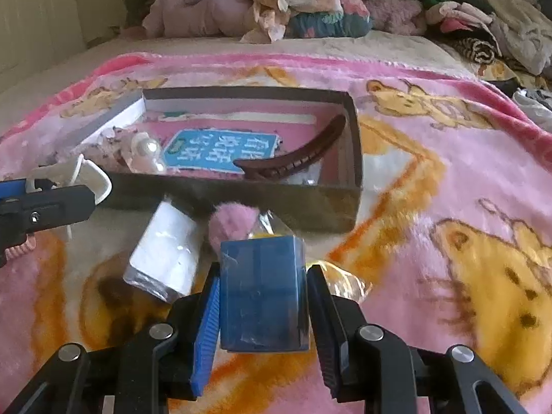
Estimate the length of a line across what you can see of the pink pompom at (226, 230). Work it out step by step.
True size ≈ 3.5 cm
Endpoints: (214, 250), (243, 205)
Apparent size = √((243 - 214)² + (250 - 205)²) = 54 px
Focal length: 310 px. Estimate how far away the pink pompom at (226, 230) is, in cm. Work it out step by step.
Depth = focal length · true size / apparent size = 310 · 3.5 / 54 = 20.1 cm
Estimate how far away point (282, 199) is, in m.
0.21
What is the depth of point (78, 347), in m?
0.06
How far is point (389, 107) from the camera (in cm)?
41.6
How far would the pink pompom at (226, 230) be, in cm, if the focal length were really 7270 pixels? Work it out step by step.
Depth = focal length · true size / apparent size = 7270 · 3.5 / 54 = 471.2 cm
